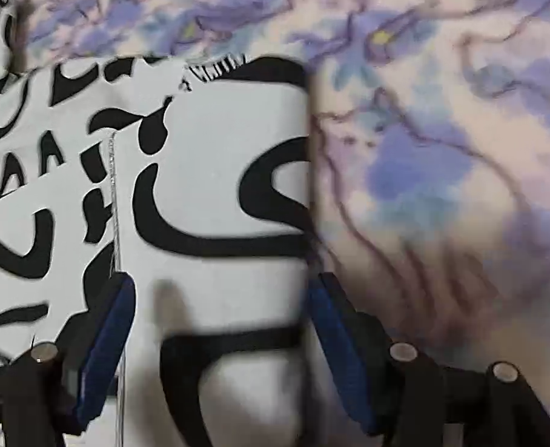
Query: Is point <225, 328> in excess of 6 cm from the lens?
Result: Yes
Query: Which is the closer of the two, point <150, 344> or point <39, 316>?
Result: point <150, 344>
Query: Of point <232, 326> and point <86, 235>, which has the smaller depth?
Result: point <232, 326>
